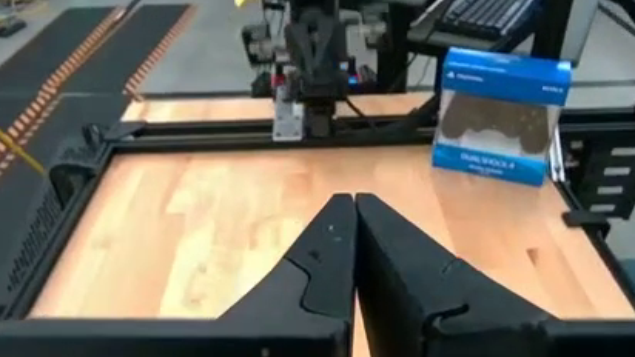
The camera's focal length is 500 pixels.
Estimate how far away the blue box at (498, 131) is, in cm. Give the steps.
Physical size ≈ 18.9 cm
Edges: (493, 175), (509, 54)
Size in the image = √((509 - 493)² + (175 - 54)²) = 122 px
Depth = focal length · physical size / size in the image = 500 · 18.9 / 122 = 77.5 cm
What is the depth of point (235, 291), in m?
0.625
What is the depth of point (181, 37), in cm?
347.6
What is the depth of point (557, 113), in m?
0.717
